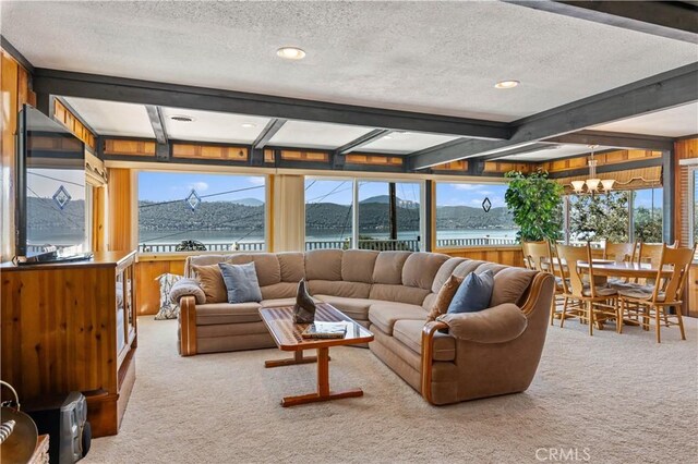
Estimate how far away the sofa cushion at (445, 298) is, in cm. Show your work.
Endpoints: (455, 275), (432, 321)
Real size ≈ 40.0 cm
Apparent size = √((455 − 432)² + (321 − 275)²) = 51 px
Focal length ≈ 410 px
Depth = focal length × real size ÷ apparent size = 410 × 40.0 ÷ 51 = 321.6 cm
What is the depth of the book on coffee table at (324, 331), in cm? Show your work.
Endpoints: (303, 331), (346, 331)
Real size ≈ 32.1 cm
Apparent size = 346 − 303 = 43 px
Depth = focal length × real size ÷ apparent size = 410 × 32.1 ÷ 43 = 306.1 cm
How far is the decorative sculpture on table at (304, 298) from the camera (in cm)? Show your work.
Endpoints: (304, 279), (298, 324)
Real size ≈ 36.3 cm
Apparent size = √((304 − 298)² + (324 − 279)²) = 45 px
Depth = focal length × real size ÷ apparent size = 410 × 36.3 ÷ 45 = 330.7 cm
